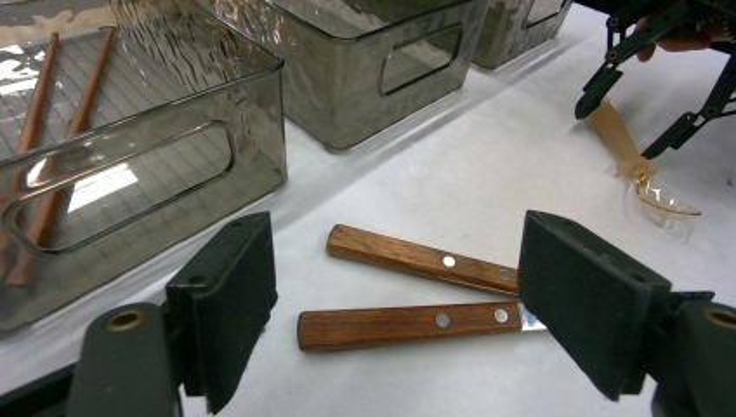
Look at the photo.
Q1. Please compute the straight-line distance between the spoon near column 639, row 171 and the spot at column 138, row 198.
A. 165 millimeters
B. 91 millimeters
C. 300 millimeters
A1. C.

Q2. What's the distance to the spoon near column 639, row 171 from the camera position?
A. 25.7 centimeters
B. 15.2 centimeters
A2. A.

